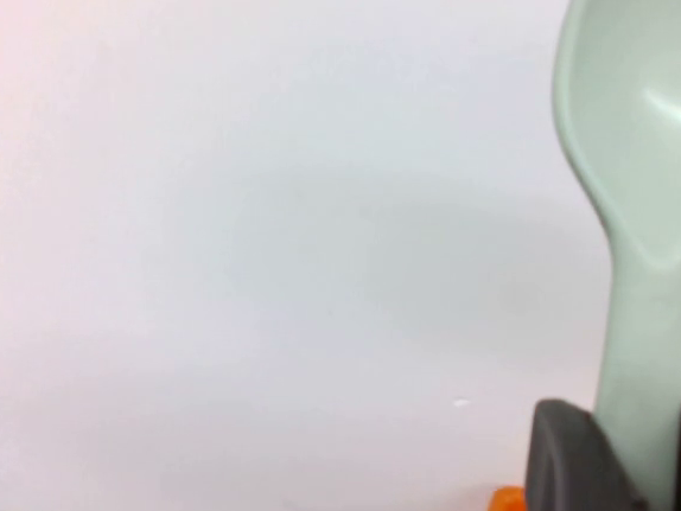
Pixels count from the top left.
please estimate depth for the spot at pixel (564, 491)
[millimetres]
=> ~88 millimetres
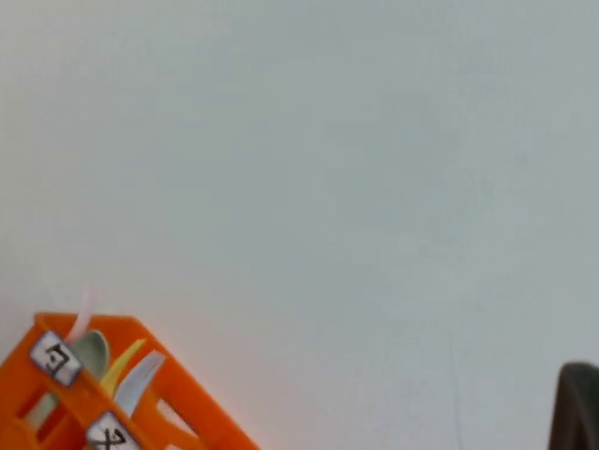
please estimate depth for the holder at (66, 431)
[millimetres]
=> ~497 millimetres
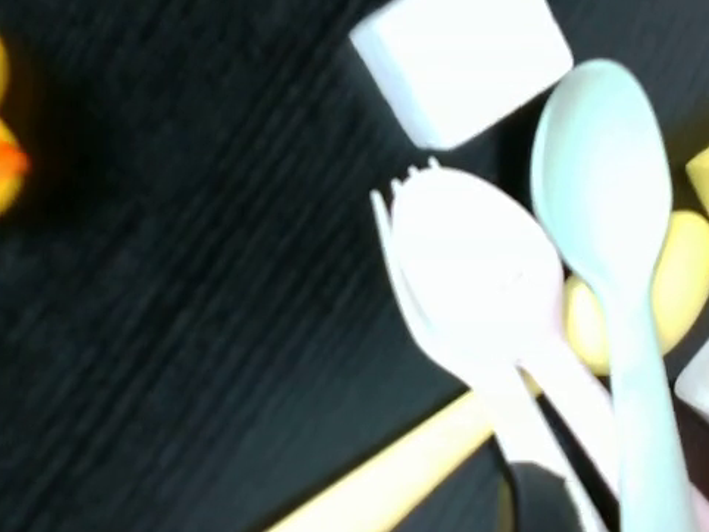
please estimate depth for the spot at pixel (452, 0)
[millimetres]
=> ~208 millimetres
